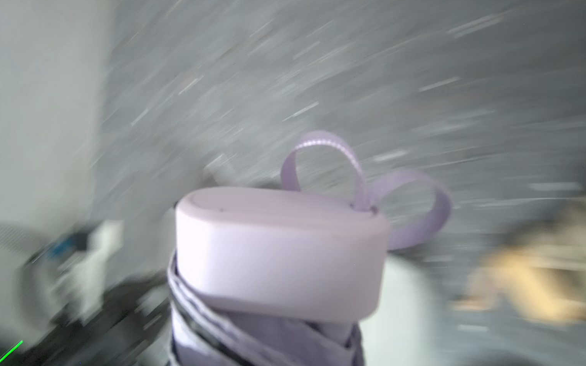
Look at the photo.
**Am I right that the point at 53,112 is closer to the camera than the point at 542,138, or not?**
no

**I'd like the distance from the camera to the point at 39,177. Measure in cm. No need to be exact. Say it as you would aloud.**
fifty centimetres

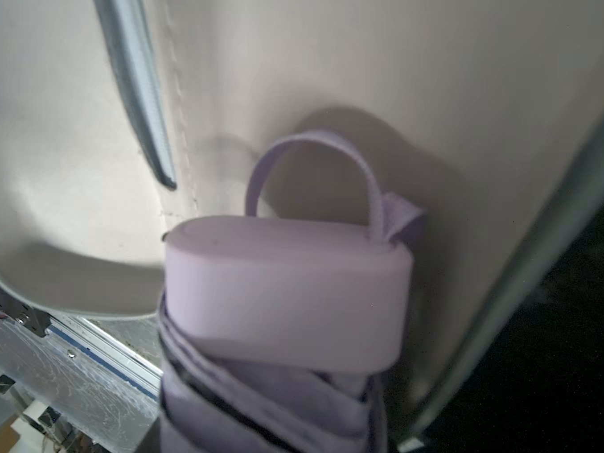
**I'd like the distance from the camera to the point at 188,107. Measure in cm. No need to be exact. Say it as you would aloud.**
seven centimetres

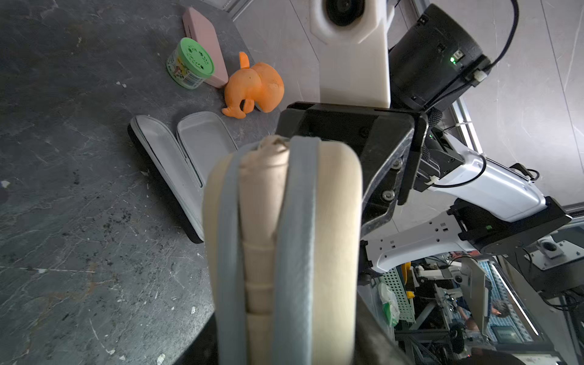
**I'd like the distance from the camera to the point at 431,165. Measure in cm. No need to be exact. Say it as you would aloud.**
twenty-one centimetres

